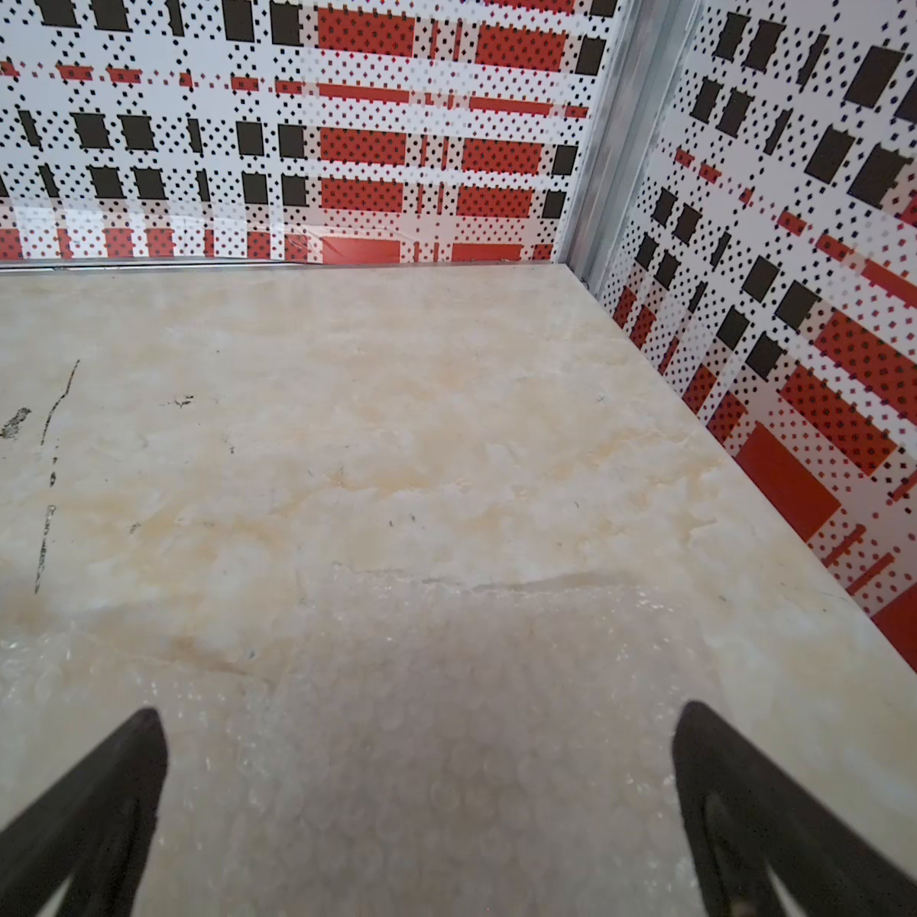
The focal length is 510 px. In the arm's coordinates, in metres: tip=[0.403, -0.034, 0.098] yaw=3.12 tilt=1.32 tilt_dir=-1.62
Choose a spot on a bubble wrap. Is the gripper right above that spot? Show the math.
Bubble wrap: pixel (427, 769)
Where the gripper would land: (379, 872)
Offset right in the picture ≈ 0.015 m
Offset up in the picture ≈ 0.026 m
Picture right, in the arm's axes = (cos(yaw), sin(yaw)) = (cos(3.12), sin(3.12)) = (-1.000, 0.022)
Picture up, in the arm's axes = (-sin(yaw), cos(yaw)) = (-0.022, -1.000)
Move = offset right × picture right + offset up × picture up = 0.015 × (-1.000, 0.022) + 0.026 × (-0.022, -1.000) = (-0.016, -0.026) m
Goal = tip + move = (0.403, -0.034) + (-0.016, -0.026) = (0.387, -0.060) m
Length of the move = √((-0.016)² + (-0.026)²) = 0.031 m
Lined up (within 0.02 m)? 0.031 ≥ 0.02, so no
